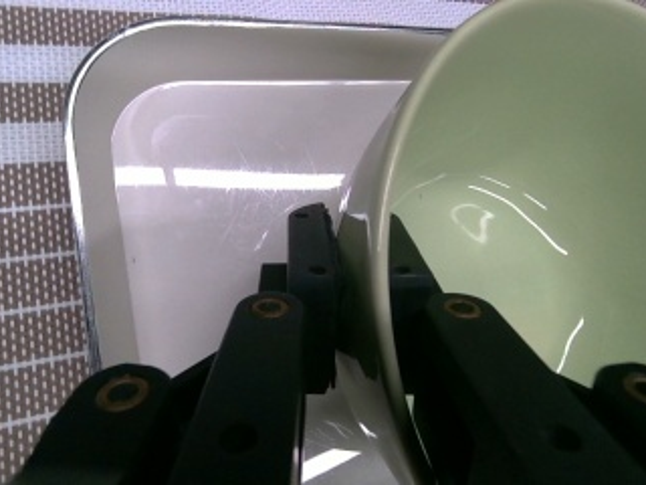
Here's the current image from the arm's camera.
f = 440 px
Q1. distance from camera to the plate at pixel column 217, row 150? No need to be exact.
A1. 124 mm

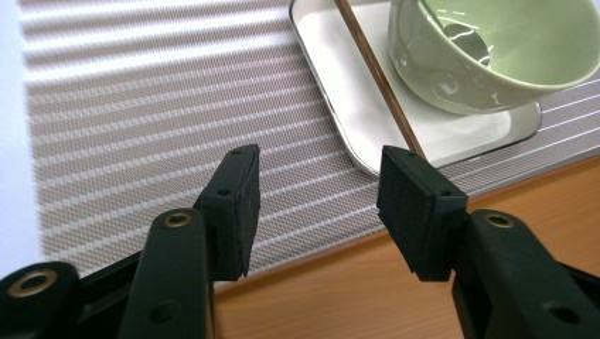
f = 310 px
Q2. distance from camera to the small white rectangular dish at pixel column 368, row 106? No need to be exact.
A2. 205 mm

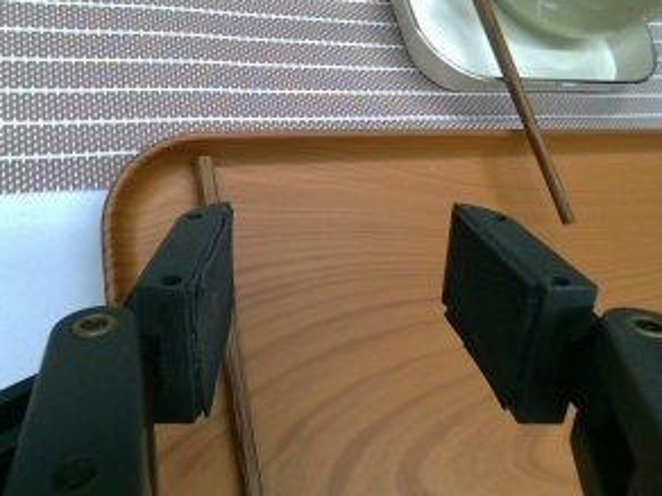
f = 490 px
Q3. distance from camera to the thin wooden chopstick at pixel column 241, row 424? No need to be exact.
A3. 141 mm

